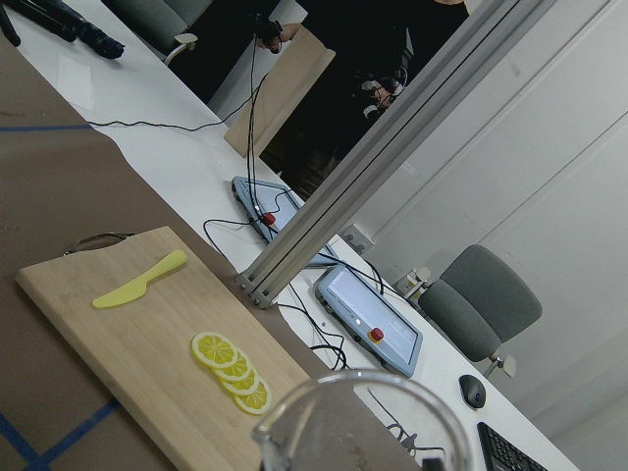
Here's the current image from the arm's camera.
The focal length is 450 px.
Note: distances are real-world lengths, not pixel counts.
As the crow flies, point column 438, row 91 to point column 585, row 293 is 225.1 cm.
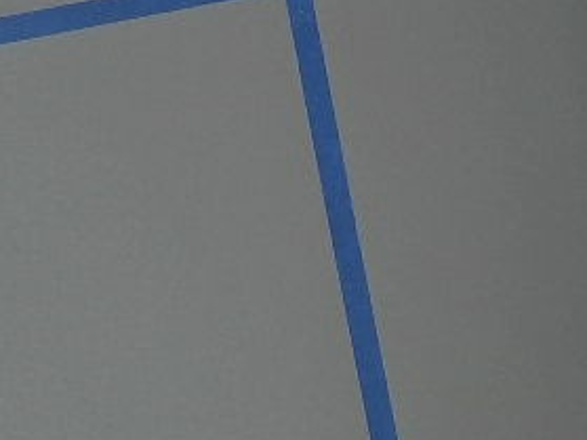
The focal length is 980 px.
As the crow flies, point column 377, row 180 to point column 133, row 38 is 10.5 cm.
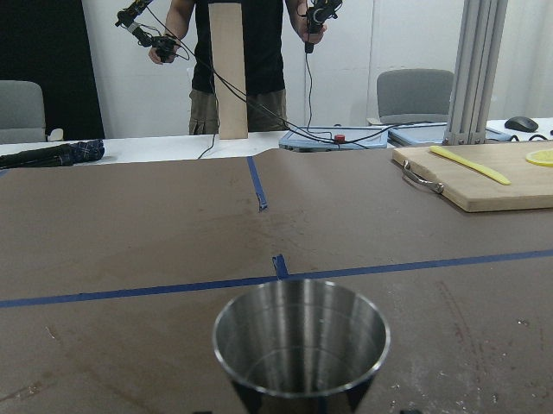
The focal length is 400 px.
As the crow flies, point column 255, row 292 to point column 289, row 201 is 37.7 cm.
